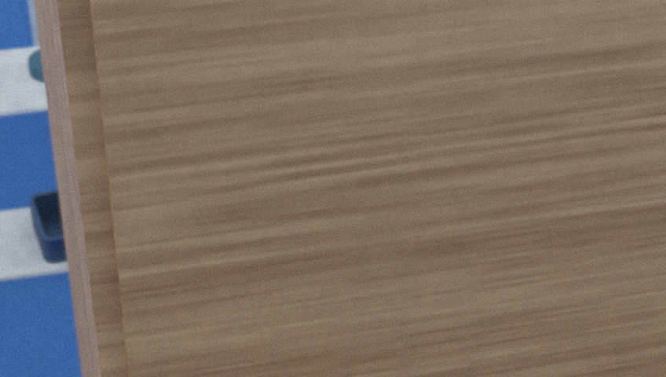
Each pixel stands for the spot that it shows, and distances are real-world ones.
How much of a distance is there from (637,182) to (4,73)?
183.5 cm

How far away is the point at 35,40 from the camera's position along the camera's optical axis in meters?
2.555

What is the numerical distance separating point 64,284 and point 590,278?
1.875 m

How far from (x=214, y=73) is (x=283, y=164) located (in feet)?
0.070

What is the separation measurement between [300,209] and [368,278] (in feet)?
0.068

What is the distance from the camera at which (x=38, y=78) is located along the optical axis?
1.989 m

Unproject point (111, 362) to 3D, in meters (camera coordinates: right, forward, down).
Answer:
(-0.039, 0.252, 0.030)

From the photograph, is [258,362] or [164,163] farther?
[258,362]

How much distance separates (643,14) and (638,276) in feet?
0.183

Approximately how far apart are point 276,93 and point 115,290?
4.6 cm

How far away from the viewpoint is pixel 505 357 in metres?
0.270

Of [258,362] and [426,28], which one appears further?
[258,362]

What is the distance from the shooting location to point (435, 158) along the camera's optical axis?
239 millimetres

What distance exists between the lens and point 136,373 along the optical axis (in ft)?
0.821

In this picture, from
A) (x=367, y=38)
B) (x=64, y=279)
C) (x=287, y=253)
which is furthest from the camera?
(x=64, y=279)

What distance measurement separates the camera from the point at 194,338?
0.249m

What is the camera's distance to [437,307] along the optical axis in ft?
0.847

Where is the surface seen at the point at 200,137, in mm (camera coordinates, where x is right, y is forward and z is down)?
(-21, 225, -8)

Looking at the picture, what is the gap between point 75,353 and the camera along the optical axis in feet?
6.454

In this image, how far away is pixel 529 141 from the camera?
9.50 inches

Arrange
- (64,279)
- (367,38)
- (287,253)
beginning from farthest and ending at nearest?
1. (64,279)
2. (287,253)
3. (367,38)

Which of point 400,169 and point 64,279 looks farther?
point 64,279

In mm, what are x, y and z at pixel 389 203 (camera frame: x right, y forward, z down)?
(9, 242, 2)
